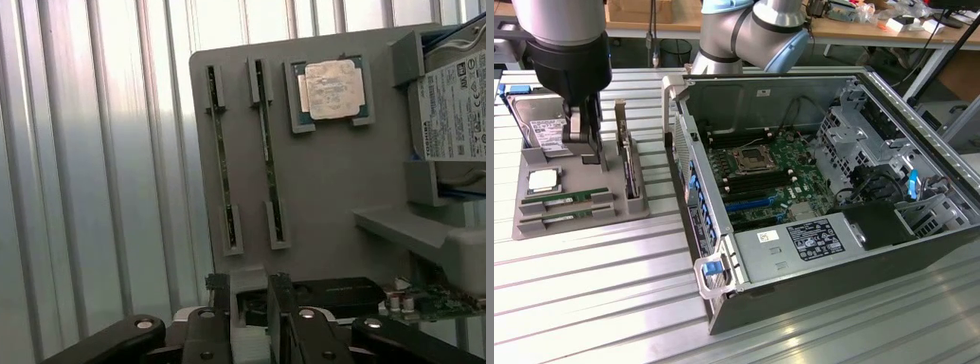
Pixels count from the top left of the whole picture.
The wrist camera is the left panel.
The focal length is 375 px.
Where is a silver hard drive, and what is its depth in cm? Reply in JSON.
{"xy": [472, 117], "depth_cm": 21.8}
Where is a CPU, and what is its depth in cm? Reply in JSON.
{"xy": [333, 92], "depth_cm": 28.4}
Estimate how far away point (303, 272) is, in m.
0.299
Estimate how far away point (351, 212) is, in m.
0.300
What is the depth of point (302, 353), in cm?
8.5
